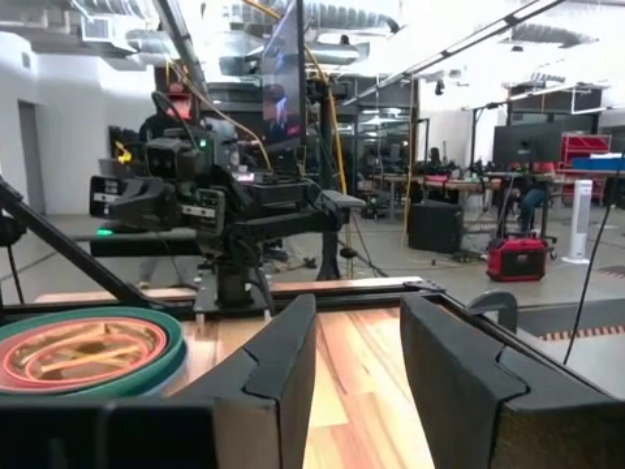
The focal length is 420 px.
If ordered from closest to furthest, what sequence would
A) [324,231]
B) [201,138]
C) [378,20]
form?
[201,138], [324,231], [378,20]

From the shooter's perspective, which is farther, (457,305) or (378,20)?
(378,20)

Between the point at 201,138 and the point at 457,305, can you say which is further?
the point at 457,305

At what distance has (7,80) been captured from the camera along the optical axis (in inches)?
189.05

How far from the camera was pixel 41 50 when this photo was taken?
16.590ft

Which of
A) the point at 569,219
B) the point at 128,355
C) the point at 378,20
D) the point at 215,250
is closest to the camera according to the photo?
the point at 128,355

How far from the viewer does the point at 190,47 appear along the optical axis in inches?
186.91

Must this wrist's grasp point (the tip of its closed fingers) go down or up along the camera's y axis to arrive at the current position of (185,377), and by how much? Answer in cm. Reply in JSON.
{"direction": "down", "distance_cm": 15.1}

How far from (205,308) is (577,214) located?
459.3 centimetres

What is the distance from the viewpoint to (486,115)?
5337mm

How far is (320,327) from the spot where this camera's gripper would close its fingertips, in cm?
55.5

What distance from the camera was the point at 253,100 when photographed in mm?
5323

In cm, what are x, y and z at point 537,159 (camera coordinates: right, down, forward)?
(221.7, -73.7, 407.6)

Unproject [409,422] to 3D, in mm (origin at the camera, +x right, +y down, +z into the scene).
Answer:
(97, 187, 414)

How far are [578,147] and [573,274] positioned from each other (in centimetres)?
184.4

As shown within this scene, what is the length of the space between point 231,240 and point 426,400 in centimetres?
59.7

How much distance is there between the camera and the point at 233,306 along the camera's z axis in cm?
68.4

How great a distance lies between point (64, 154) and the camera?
5224mm

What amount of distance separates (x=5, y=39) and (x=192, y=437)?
6275mm

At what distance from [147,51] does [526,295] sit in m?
4.761

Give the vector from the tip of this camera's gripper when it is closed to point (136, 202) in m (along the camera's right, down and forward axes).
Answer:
(-0.220, -0.057, 0.391)

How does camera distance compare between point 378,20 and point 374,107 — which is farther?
point 374,107

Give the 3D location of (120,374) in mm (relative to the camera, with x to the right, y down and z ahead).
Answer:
(-199, 145, 439)

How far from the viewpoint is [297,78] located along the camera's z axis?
1.084 metres

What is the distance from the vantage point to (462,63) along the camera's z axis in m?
5.277

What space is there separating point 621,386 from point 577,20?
13.975ft

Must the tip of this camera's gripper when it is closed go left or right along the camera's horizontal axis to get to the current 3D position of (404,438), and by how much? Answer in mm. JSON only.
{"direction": "right", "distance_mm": 72}
